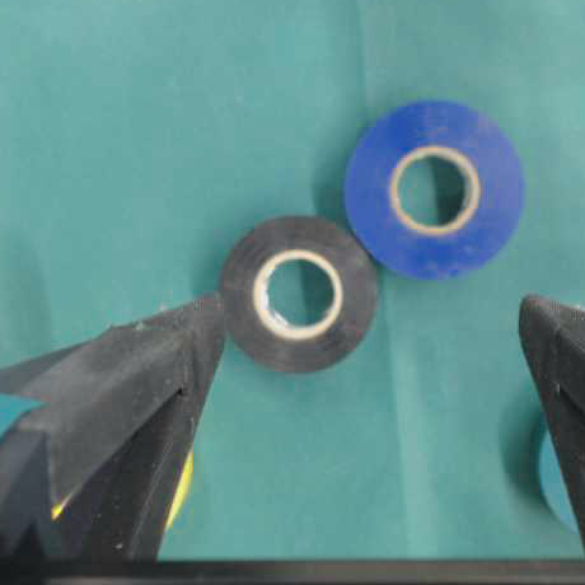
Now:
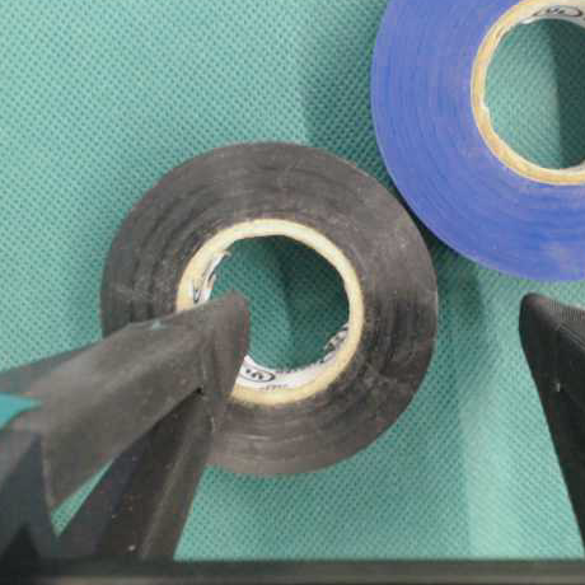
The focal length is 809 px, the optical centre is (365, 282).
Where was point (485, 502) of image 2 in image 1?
[404, 395]
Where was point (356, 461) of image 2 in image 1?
[339, 373]
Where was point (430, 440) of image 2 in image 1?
[376, 362]
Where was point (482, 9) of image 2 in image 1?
[395, 155]
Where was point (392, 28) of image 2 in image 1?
[354, 163]
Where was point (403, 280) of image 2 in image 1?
[360, 278]
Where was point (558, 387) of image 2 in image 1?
on the gripper
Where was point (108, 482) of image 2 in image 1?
on the gripper
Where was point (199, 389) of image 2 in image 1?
on the gripper
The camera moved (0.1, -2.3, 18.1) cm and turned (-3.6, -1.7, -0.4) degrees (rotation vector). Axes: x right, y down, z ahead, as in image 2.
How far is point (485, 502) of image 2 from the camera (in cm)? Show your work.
In image 1: (404, 395)
Lens distortion: small
With the camera's turn undone = (404, 395) rotated by (3.6, 1.7, 0.4) degrees = (427, 344)
Shift in y = 344 − 502 = -158 px
Pixels from centre = 344 − 282 = 62 px
Depth = (focal length × move down − pixels from centre × move ahead) / shift = (809 × (-2.3) − 62 × 18.1) / (-158) = (-1860.7 − 1122.2) / (-158) = -2982.9 / (-158) = 18.9 cm
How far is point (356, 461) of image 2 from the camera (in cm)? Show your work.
In image 1: (339, 373)
Lens distortion: small
With the camera's turn undone = (339, 373) rotated by (3.6, 1.7, 0.4) degrees = (363, 322)
Shift in y = 322 − 461 = -139 px
Pixels from centre = 322 − 282 = 40 px
Depth = (focal length × move down − pixels from centre × move ahead) / shift = (809 × (-2.3) − 40 × 18.1) / (-139) = (-1860.7 − 724) / (-139) = -2584.7 / (-139) = 18.6 cm
